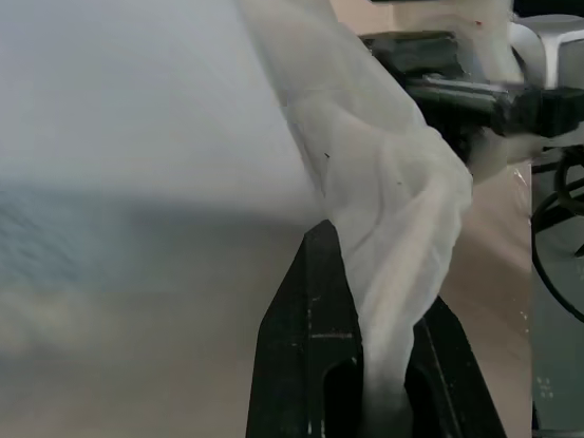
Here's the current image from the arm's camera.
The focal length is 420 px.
- Estimate the true distance between the surface at (471, 137) and the surface at (394, 225). Tell me briefly.
- Looks like 7.6 cm.
- Please tell me the depth of the surface at (394, 225) as seen from the camera. Answer in a sentence.
- It's roughly 6.9 cm from the lens.
- what depth is the surface at (491, 307) at
Answer in a sentence.
- That's 24.7 cm.
- Determine the distance from the surface at (414, 57) to the surface at (530, 214). Tell me briefly.
- Roughly 23.5 cm in a straight line.
- Out of the surface at (414, 57) and the surface at (530, 214), which one is the farther away? Tell me briefly.
- the surface at (530, 214)
- How much further from the camera does the surface at (491, 273) appear to be than the surface at (331, 111)? Tell me briefly.
- 15.6 cm.
